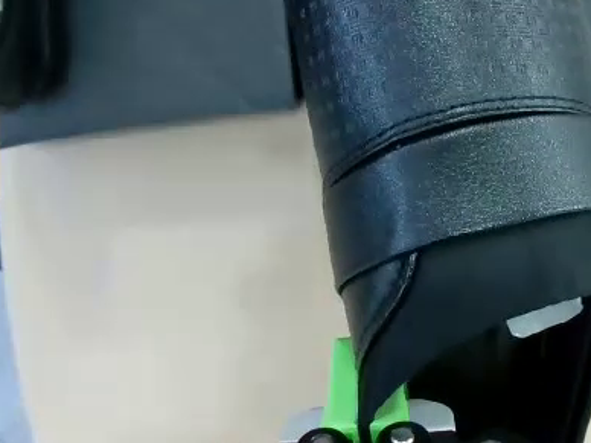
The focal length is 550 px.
the point at 433,340 depth estimate (m) = 0.105
nearer the camera, the point at 47,410 or the point at 192,95 = point at 192,95
the point at 32,280 depth estimate (m) = 0.420
